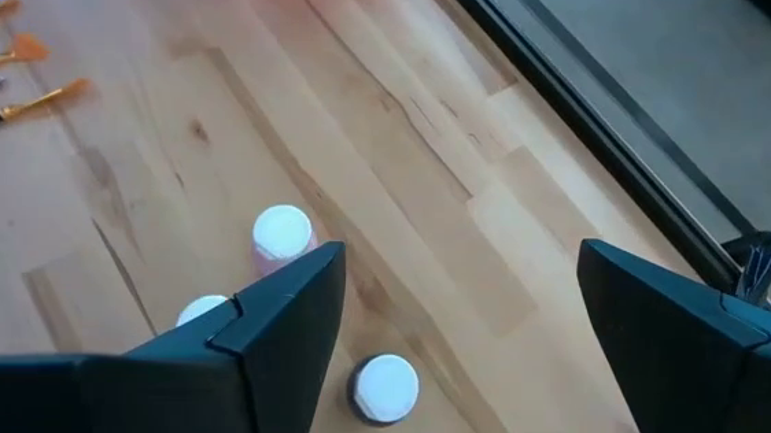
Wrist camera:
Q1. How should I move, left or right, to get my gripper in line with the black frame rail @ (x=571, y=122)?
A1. right

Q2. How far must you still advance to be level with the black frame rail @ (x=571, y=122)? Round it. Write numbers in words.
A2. thirty-one centimetres

